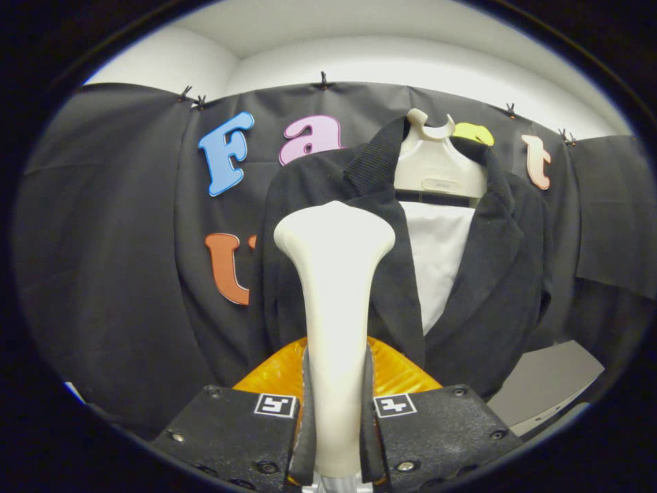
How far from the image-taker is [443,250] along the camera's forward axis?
0.696ft

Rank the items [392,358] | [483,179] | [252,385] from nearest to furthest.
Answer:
[252,385], [392,358], [483,179]

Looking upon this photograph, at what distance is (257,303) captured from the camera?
263 mm

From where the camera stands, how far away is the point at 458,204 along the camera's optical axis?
226 millimetres

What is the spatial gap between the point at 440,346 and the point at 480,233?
149mm

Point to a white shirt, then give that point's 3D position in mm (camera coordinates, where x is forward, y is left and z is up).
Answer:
(441, 254), at (213, -120, -9)

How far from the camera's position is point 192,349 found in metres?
0.706

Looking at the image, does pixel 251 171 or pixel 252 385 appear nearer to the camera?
pixel 252 385

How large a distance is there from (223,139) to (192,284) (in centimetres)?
66.1

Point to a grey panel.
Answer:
(547, 383)

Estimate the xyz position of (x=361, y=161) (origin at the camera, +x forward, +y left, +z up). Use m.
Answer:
(0.214, -0.034, 0.102)

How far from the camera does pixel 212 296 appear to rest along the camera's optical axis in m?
0.738

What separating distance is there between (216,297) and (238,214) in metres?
0.366

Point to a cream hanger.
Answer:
[436,168]

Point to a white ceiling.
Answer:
(371, 16)

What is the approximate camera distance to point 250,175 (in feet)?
2.338

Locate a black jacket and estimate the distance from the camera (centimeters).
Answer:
(493, 287), 18.6 centimeters

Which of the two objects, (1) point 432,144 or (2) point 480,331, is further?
(1) point 432,144

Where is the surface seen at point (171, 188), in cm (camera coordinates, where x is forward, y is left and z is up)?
(68.5, 63.4, 26.6)

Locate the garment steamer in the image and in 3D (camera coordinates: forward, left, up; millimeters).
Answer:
(335, 287), at (119, -3, -25)

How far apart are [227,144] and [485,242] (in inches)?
35.27

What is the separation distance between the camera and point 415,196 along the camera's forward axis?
0.236 m

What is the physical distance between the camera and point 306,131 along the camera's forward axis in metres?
0.684
